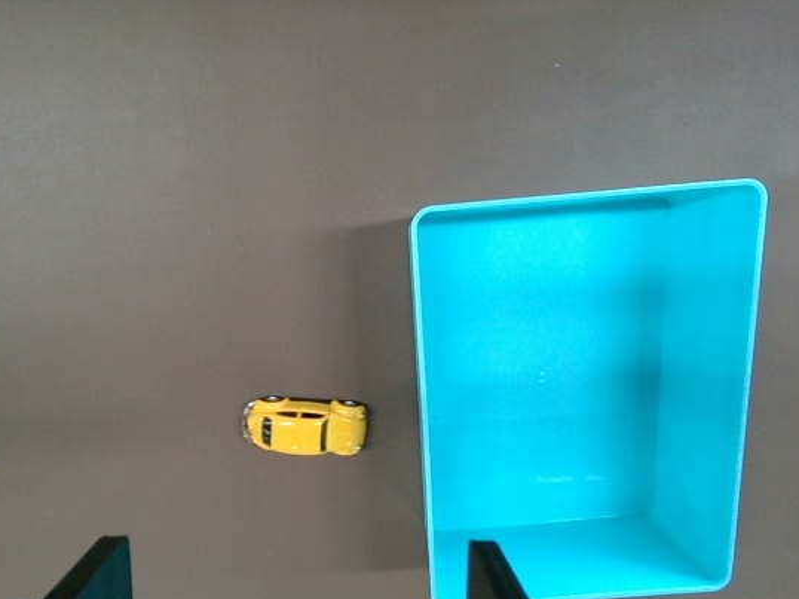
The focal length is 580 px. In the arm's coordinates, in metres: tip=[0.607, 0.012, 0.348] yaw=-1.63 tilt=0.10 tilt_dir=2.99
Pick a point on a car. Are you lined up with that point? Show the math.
Car: at (305, 427)
Where the gripper would land: (329, 326)
Error right in the picture ≈ -0.021 m
Error up in the picture ≈ -0.081 m
Picture right, in the arm's axes = (cos(yaw), sin(yaw)) = (cos(-1.63), sin(-1.63)) = (-0.059, -0.998)
Picture up, in the arm's axes = (-sin(yaw), cos(yaw)) = (0.998, -0.059)
Move = error right × picture right + error up × picture up = -0.021 × (-0.059, -0.998) + (-0.081) × (0.998, -0.059) = (-0.080, 0.026) m
Target = tip + move = (0.607, 0.012) + (-0.080, 0.026) = (0.527, 0.038) m
Length of the move = √((-0.080)² + 0.026²) = 0.084 m
Lined up (within 0.02 m)? 0.084 ≥ 0.02, so no
